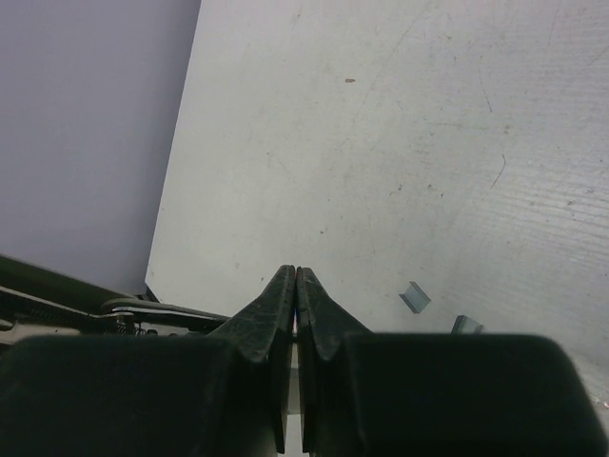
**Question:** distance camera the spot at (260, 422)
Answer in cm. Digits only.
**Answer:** 5.5

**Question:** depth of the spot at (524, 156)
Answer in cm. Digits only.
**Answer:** 20.6

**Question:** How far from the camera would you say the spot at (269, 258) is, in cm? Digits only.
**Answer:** 38.1

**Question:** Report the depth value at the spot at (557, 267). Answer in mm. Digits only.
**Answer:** 189

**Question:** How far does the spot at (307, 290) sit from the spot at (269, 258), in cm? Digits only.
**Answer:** 27.1

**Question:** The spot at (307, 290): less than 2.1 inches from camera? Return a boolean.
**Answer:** false

